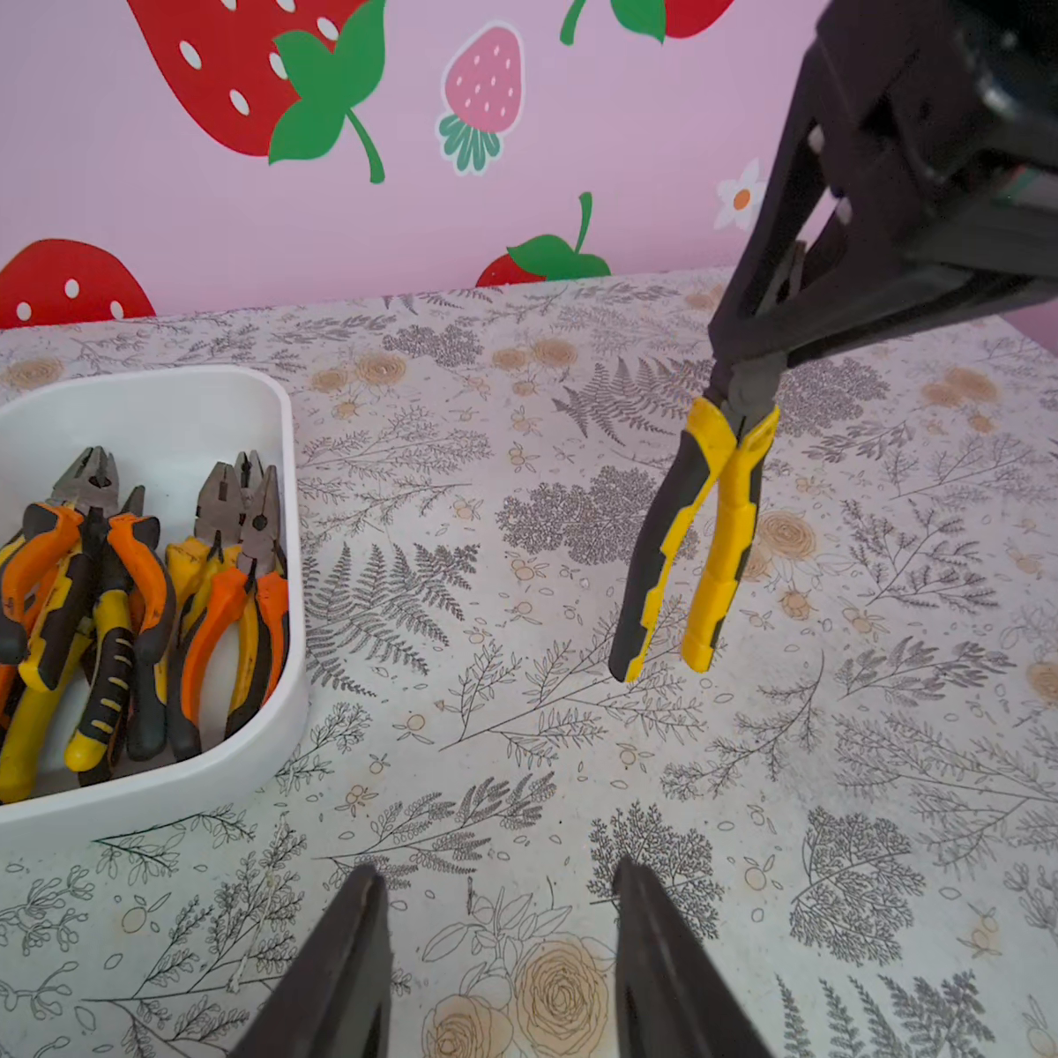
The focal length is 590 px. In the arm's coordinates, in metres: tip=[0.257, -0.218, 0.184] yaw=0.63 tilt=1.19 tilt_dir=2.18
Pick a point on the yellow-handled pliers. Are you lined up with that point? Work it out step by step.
Yellow-handled pliers: pixel (726, 532)
Spot straight below the gripper: (490, 1012)
Offset right in the image ~ 0.078 m
Offset up in the image ~ 0.121 m
Image right, in the arm's axes = (cos(yaw), sin(yaw)) = (cos(0.63), sin(0.63)) = (0.808, 0.589)
Image up, in the arm's axes = (-sin(yaw), cos(yaw)) = (-0.589, 0.808)
Move = offset right * image right + offset up * image up = 0.078 * (0.808, 0.589) + 0.121 * (-0.589, 0.808) = (-0.008, 0.144) m
Goal = tip + move = (0.257, -0.218) + (-0.008, 0.144) = (0.249, -0.074) m
Distance to move = sqrt((-0.008)**2 + 0.144**2) = 0.144 m
Lined up (within 0.02 m)? 0.144 >= 0.02, so no
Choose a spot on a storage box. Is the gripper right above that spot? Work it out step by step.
Storage box: pixel (85, 812)
Spot straight below the gripper: (490, 1012)
Offset right in the image ~ -0.151 m
Offset up in the image ~ 0.049 m
Image right, in the arm's axes = (cos(yaw), sin(yaw)) = (cos(0.63), sin(0.63)) = (0.808, 0.589)
Image up, in the arm's axes = (-sin(yaw), cos(yaw)) = (-0.589, 0.808)
Move = offset right * image right + offset up * image up = -0.151 * (0.808, 0.589) + 0.049 * (-0.589, 0.808) = (-0.151, -0.049) m
Goal = tip + move = (0.257, -0.218) + (-0.151, -0.049) = (0.106, -0.267) m
Distance to move = sqrt((-0.151)**2 + (-0.049)**2) = 0.159 m
Lined up (within 0.02 m)? 0.159 >= 0.02, so no
